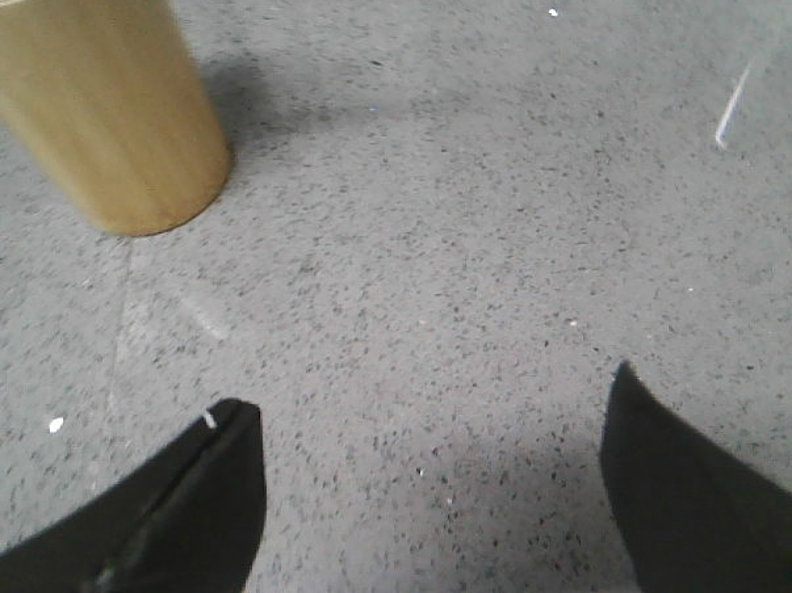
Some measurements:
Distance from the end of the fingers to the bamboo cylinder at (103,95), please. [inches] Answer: Approximately 7.9 inches
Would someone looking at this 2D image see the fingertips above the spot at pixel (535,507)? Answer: Yes
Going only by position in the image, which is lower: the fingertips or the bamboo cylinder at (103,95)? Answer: The fingertips
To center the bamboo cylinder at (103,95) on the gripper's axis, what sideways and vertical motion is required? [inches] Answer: Left: 4.8 inches, then up: 1.7 inches
